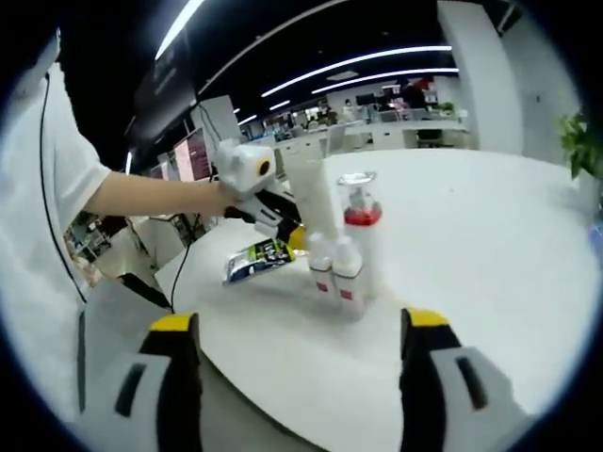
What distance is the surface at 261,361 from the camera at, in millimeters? 206
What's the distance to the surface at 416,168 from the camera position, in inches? 25.0
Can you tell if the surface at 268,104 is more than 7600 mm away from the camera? No
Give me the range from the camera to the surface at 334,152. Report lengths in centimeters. 196.9
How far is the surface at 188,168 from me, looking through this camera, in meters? 0.781
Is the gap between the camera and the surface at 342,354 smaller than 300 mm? Yes
